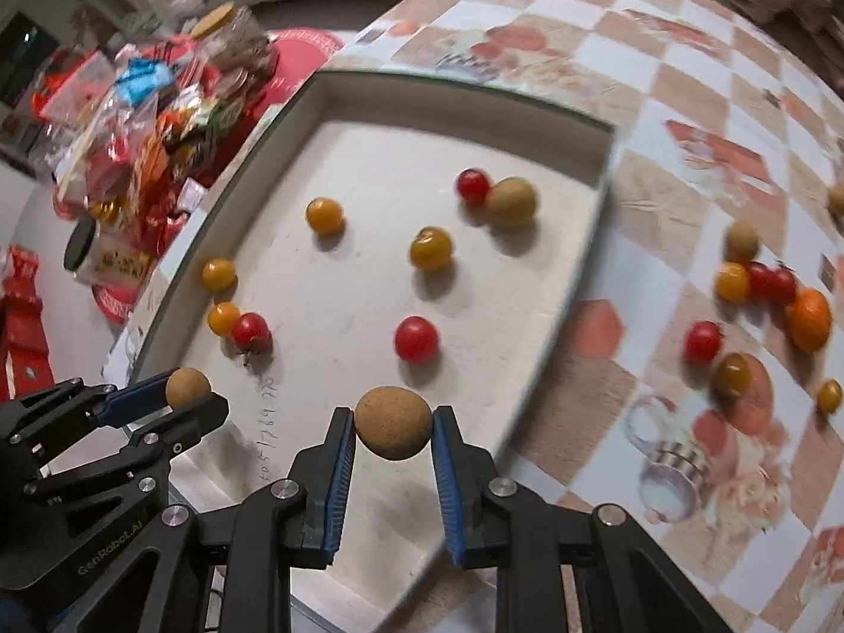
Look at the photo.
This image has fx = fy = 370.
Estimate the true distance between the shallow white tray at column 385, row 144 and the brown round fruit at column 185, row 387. 18.9 cm
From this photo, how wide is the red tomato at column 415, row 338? 2.0 cm
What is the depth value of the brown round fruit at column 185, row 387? 16.1 cm
